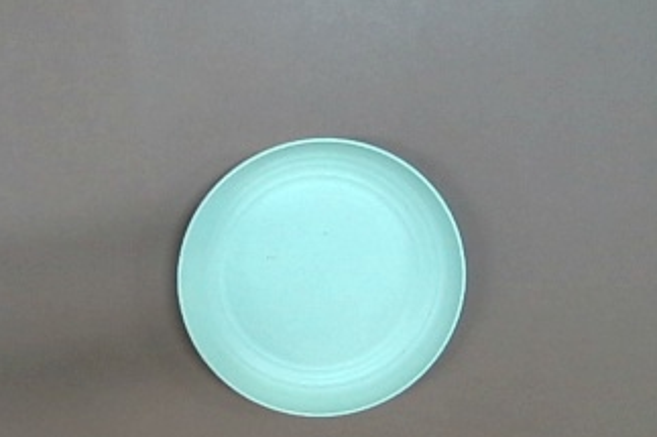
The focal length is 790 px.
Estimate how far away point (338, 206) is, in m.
0.626
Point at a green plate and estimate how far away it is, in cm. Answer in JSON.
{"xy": [324, 277], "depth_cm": 63.8}
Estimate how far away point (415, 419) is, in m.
0.667
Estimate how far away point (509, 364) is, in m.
0.654
